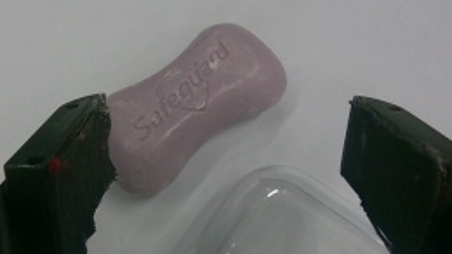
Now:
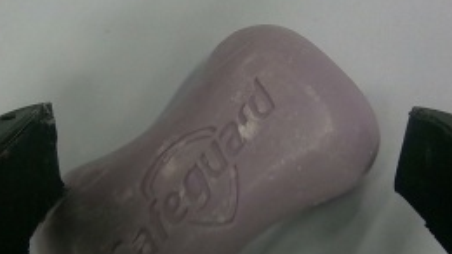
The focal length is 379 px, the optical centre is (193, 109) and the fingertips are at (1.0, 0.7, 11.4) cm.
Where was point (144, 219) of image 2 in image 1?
[156, 107]
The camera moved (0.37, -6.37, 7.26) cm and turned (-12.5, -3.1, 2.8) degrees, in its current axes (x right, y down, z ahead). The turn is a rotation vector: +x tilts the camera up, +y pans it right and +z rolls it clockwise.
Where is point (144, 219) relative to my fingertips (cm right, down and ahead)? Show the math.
In image 1: (156, 107)
Lens distortion: small
Corrected for the turn = (156, 107) rotated by (12.5, 3.1, -2.8) degrees = (174, 24)
Parallax in y = 24 - 219 = -195 px
Pixels from centre = 24 - 109 = -85 px
Depth = (focal length * move down - pixels from centre * move ahead) / parallax = (379 * (-6.37) - (-85) * 7.26) / (-195) = (-2414.23 - (-617.1)) / (-195) = -1797.13 / (-195) = 9.2 cm
Right of the camera = (x - centre x) * depth / focal length = (144 - 193) * 9.2 / 379 = -1.2 cm
Down from the camera = (y - centre y) * depth / focal length = (219 - 109) * 9.2 / 379 = 2.7 cm
Offset = (right, down, depth) - fingertips = (-1.2, 2.7, 9.2) - (1.0, 0.7, 11.4) = (-2.2, 2.0, -2.2) cm
If I closed now, would that point be between the fingertips? maybe
